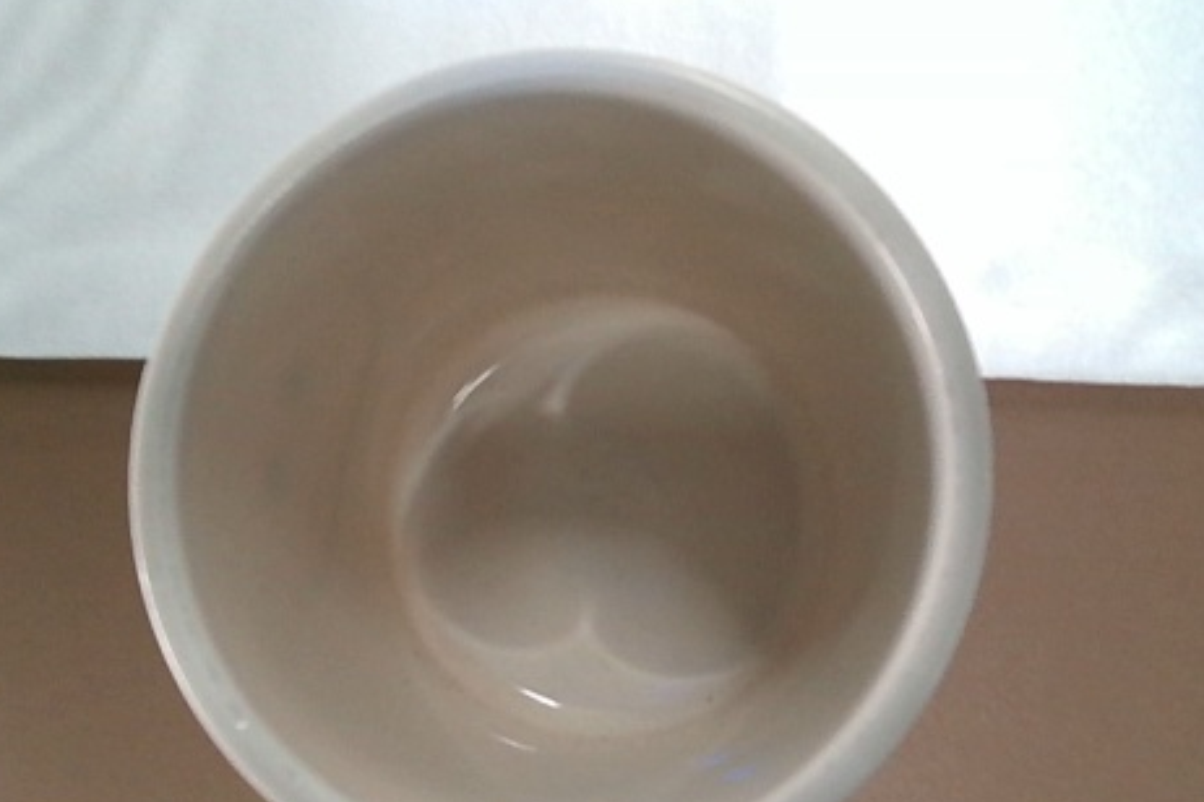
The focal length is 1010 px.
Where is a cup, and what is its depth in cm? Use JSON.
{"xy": [559, 488], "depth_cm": 18.7}
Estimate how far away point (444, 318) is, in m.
0.169
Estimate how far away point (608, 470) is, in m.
0.188
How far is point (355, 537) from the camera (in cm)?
16.5
